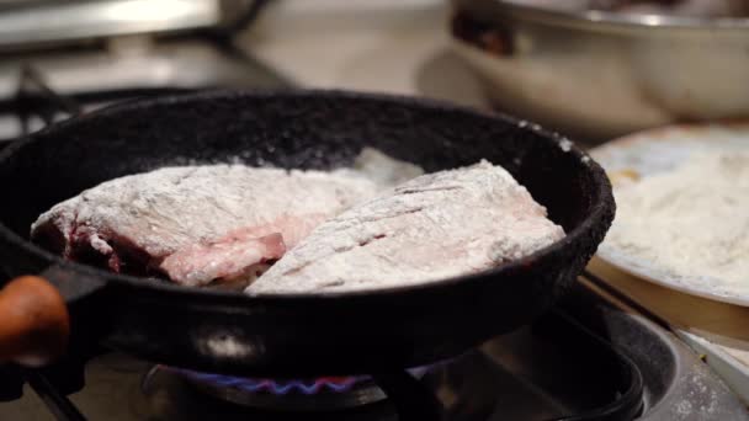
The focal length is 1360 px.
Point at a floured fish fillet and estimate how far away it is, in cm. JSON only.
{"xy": [198, 219], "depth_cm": 55.4}
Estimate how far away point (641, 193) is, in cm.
68.1
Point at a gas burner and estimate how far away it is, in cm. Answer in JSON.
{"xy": [288, 390], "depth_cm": 55.4}
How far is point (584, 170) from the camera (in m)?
0.563
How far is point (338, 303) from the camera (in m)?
0.456
